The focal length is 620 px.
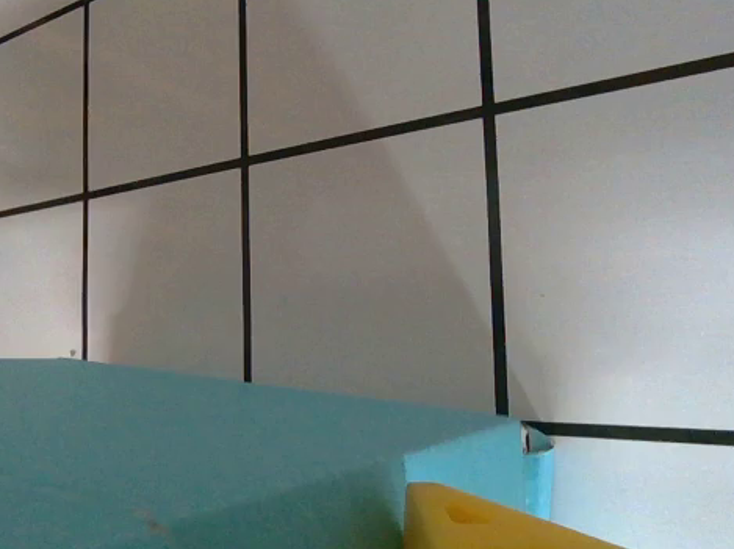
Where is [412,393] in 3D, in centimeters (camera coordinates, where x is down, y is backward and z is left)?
(4.0, -20.7, -1.5)

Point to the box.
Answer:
(60, 443)

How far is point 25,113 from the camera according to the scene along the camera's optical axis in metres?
0.322

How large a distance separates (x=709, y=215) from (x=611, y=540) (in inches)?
3.69

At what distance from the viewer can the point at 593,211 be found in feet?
0.607

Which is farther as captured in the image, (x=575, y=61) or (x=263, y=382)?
(x=263, y=382)

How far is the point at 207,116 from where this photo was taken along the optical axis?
0.259 metres

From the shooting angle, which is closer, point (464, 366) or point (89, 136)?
point (464, 366)

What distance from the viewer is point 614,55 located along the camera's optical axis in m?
0.186

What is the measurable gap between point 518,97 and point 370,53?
2.29 inches

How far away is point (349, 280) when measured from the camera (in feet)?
0.727

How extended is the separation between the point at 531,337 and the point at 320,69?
0.125m

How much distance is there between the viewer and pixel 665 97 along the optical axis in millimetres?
179

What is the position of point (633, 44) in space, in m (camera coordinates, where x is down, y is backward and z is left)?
(-0.066, -0.184, -0.076)

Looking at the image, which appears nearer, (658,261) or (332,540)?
(332,540)

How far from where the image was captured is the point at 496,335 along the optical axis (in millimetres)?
195

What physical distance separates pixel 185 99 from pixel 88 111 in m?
0.066

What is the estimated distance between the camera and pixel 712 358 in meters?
0.168
